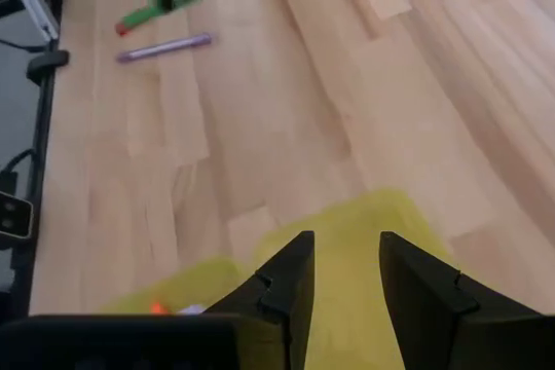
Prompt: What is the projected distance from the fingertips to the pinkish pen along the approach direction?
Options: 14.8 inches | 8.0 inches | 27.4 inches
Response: 14.8 inches

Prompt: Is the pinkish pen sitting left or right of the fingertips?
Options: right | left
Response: left

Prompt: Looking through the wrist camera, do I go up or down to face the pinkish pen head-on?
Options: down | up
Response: up

